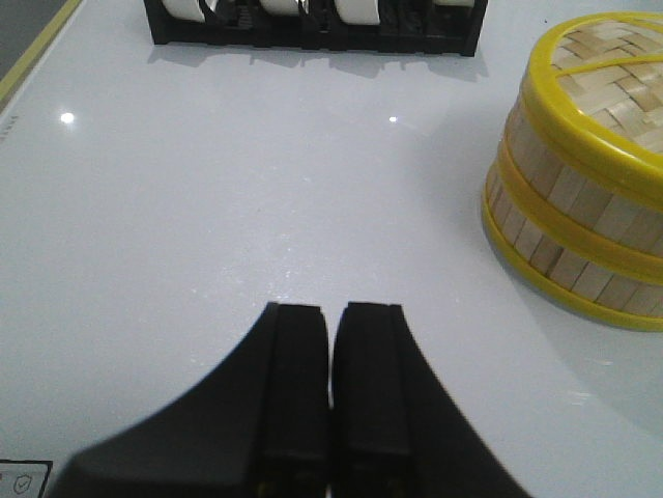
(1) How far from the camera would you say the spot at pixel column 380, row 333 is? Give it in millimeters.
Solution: 104 mm.
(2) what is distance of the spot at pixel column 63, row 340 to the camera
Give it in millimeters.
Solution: 363 mm.
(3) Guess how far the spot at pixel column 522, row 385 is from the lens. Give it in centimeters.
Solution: 35.1 cm.
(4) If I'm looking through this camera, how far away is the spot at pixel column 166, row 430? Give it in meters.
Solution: 0.070 m.
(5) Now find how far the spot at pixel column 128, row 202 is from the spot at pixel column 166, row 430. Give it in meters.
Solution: 0.419 m.
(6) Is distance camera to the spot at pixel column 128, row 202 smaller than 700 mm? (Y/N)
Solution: Y.
